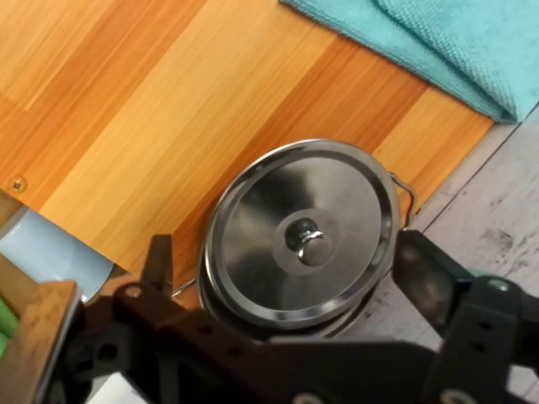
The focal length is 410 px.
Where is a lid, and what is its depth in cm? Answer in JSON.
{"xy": [260, 281], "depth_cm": 20.4}
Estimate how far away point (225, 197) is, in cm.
19.3
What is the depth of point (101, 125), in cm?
19.0
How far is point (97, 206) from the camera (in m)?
0.20
